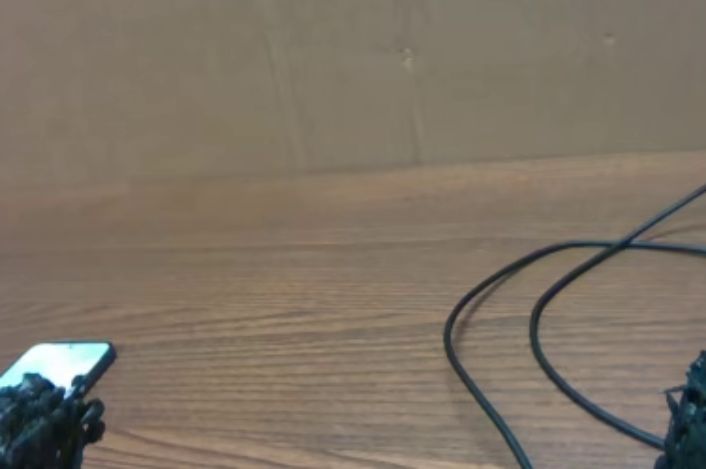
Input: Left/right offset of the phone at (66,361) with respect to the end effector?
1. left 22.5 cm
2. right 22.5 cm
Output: 1. left 22.5 cm
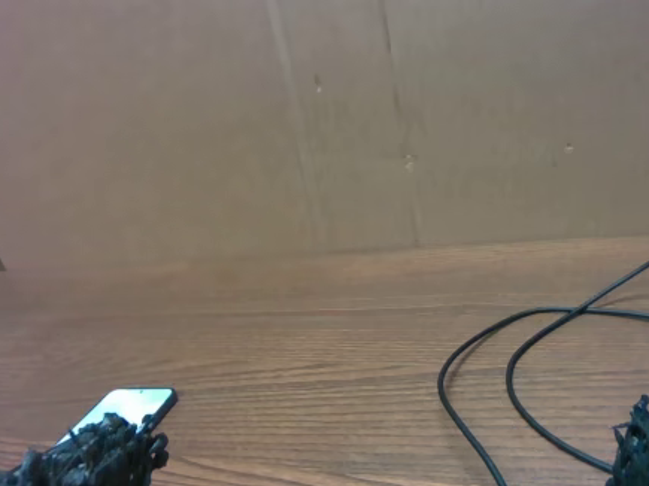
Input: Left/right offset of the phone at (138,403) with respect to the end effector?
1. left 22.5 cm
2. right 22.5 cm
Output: 1. left 22.5 cm
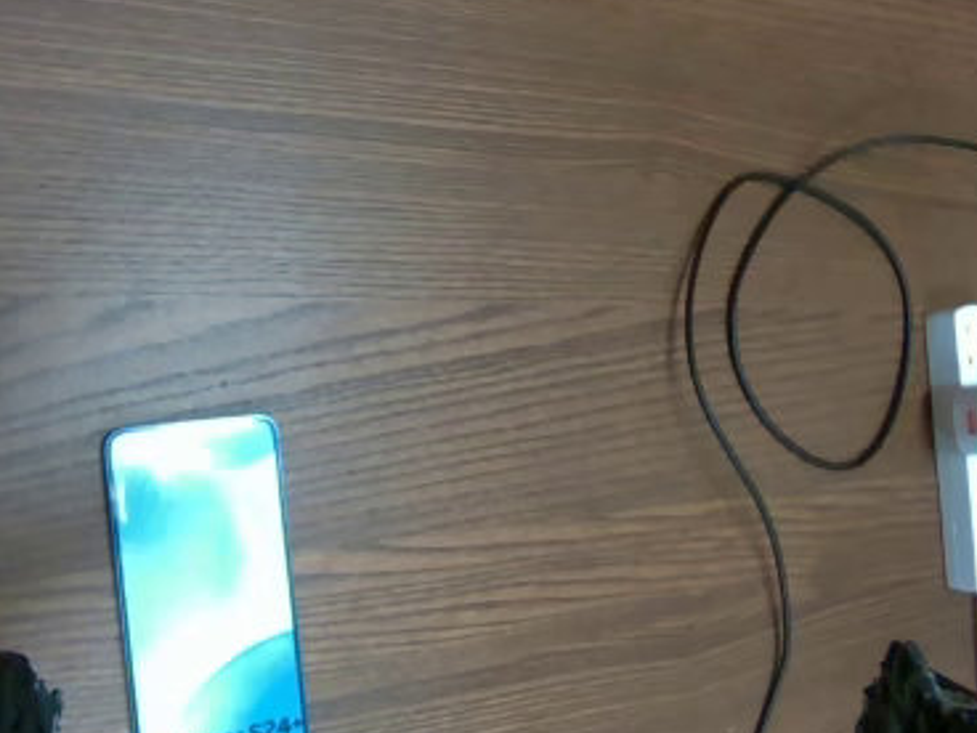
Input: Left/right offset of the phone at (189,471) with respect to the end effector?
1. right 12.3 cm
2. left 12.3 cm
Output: 2. left 12.3 cm
